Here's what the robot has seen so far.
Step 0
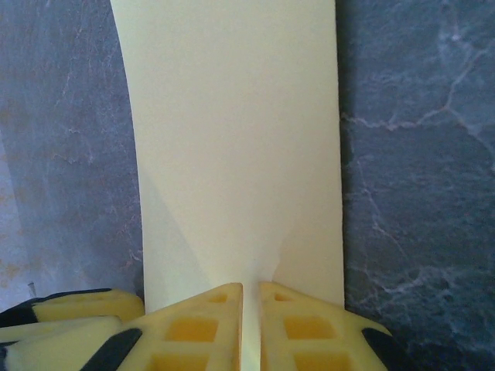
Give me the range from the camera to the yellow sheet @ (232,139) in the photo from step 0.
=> 9.1 centimeters.
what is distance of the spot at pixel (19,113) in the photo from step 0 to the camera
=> 32.6 centimeters.
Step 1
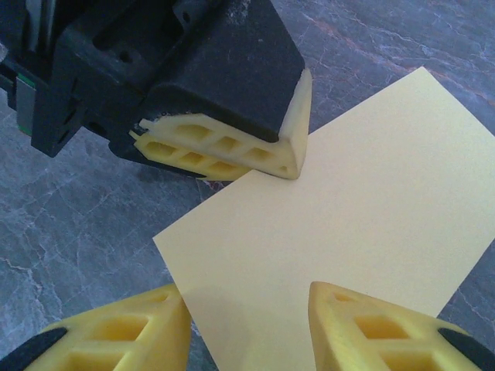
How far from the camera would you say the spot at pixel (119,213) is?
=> 15.1 centimeters.
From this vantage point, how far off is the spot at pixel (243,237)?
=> 10.5 centimeters.
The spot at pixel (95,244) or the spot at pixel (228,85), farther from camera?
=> The spot at pixel (95,244).
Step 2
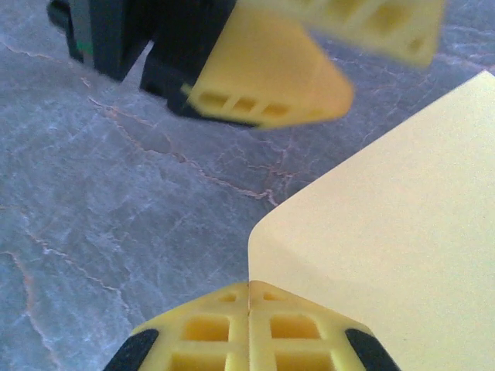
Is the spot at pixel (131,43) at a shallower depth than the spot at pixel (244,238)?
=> Yes.
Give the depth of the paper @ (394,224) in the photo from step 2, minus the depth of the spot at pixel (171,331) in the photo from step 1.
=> 8.3 centimeters.
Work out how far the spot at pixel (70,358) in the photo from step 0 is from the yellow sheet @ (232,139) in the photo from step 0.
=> 10.7 centimeters.
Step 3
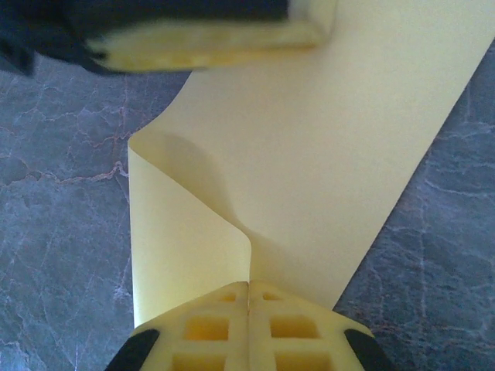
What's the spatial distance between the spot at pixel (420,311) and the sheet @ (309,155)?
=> 5.4 centimeters.
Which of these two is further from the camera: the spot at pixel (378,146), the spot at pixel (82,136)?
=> The spot at pixel (82,136).
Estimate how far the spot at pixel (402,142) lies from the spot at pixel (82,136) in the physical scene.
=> 14.5 centimeters.
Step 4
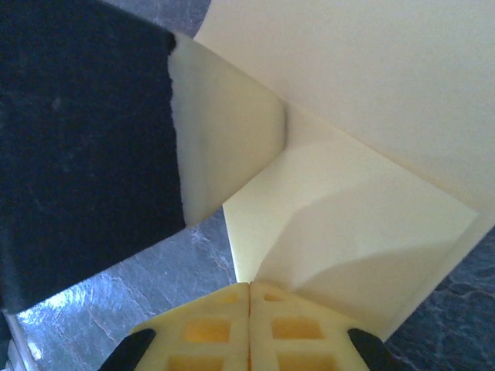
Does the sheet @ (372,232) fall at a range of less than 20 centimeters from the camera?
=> Yes.
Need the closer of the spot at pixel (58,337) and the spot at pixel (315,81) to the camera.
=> The spot at pixel (315,81).
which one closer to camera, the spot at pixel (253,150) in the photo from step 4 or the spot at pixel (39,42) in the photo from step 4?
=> The spot at pixel (39,42) in the photo from step 4.
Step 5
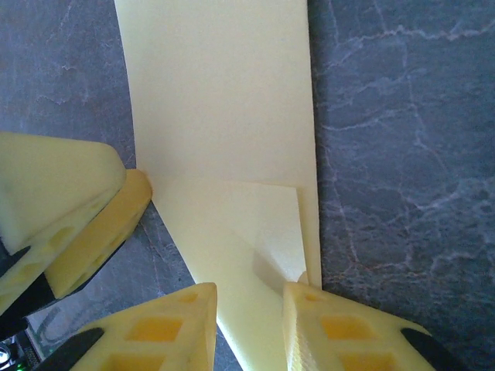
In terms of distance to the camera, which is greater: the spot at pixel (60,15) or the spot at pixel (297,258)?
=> The spot at pixel (60,15).
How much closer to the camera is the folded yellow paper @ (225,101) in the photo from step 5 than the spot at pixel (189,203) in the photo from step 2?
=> 6.7 centimeters.
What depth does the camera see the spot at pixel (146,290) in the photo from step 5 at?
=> 15.6 centimeters.
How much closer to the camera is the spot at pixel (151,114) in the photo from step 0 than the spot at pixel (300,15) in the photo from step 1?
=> 12.0 centimeters.
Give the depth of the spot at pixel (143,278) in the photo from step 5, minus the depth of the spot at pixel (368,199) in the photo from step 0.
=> 9.2 centimeters.
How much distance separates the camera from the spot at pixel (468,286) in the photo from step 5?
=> 6.2 centimeters.
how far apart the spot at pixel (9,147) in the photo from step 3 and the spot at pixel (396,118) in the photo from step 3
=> 20.5 centimeters.
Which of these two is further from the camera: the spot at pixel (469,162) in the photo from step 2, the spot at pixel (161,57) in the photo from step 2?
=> The spot at pixel (469,162) in the photo from step 2.
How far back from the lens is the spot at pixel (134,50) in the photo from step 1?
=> 7.1 centimeters.
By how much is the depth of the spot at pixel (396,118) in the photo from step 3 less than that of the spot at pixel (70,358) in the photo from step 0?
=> 2.5 centimeters.
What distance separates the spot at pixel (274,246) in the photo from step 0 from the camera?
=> 8.7 centimeters.
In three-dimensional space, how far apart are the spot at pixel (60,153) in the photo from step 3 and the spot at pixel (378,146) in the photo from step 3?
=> 15.2 centimeters.
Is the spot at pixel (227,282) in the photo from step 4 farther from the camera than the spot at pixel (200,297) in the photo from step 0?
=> Yes.
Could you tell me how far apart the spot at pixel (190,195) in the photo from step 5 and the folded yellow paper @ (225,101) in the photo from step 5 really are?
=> 4.0 centimeters.
